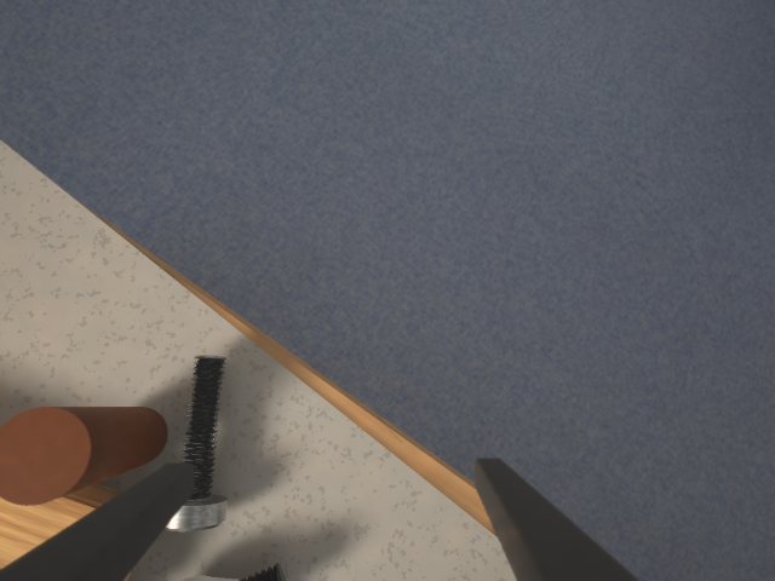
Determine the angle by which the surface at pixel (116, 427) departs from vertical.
0°
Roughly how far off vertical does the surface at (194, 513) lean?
77°
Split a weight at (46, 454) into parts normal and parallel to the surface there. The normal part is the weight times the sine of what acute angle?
90°
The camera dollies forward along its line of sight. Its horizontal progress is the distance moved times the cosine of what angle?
72°
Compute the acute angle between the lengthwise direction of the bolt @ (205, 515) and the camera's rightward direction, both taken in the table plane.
89°
